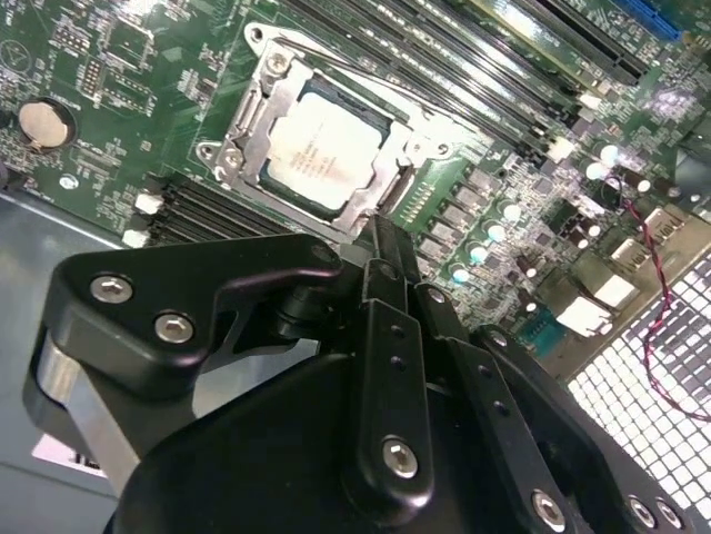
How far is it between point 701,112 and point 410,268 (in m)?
0.17

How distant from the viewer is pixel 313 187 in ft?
0.69

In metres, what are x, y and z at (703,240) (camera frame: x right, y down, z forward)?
(0.158, -0.011, 0.197)

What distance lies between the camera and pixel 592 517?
0.266 feet

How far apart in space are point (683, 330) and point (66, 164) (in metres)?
0.29

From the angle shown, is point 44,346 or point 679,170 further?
point 679,170

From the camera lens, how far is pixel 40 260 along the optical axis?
226mm

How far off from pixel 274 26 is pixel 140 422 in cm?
17.0

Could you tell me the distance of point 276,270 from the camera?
0.317 feet

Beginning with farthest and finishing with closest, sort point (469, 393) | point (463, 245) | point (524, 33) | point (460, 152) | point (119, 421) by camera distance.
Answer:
point (463, 245), point (460, 152), point (524, 33), point (469, 393), point (119, 421)

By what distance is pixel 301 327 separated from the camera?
0.11 meters

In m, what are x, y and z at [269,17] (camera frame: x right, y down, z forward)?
(-0.035, -0.102, 0.181)

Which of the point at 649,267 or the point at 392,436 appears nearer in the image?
the point at 392,436

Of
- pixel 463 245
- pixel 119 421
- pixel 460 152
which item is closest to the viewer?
pixel 119 421

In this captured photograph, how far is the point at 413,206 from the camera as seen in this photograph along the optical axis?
0.728 feet

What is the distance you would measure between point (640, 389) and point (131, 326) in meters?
0.21

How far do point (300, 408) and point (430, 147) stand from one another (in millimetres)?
161

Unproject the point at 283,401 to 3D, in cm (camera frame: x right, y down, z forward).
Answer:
(-1.2, 2.3, 7.3)

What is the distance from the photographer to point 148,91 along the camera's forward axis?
0.638 ft

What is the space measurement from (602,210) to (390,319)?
179 mm

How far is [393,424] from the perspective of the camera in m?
0.07

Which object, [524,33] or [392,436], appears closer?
[392,436]

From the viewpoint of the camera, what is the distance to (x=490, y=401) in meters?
0.08
